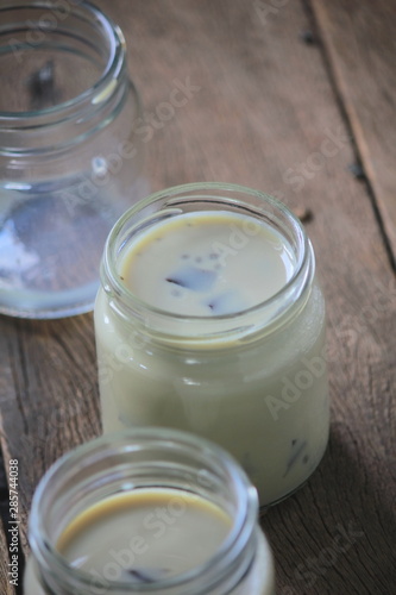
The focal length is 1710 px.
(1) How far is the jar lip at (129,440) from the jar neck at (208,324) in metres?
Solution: 0.044 m.
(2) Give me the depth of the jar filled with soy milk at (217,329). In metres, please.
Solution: 0.494 m.
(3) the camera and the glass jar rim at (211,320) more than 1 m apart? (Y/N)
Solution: N.
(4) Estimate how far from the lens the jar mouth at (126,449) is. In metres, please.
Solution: 0.474 m.
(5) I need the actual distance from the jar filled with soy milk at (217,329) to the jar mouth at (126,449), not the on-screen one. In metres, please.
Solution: 0.046 m.
